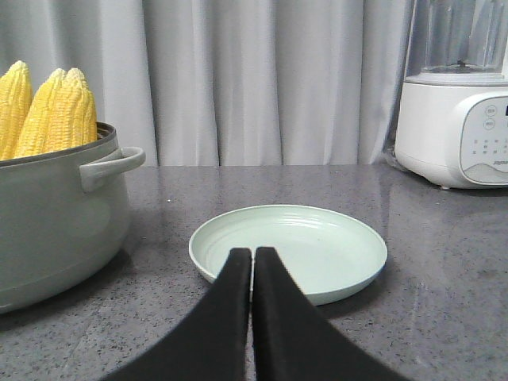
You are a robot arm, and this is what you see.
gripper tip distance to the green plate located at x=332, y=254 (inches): 12.3
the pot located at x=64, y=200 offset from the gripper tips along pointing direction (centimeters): 19.7
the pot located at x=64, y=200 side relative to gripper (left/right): left
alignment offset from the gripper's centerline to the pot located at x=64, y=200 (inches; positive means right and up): [-6.0, -2.5]
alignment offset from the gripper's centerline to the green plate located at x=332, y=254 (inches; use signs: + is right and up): [3.4, -6.1]
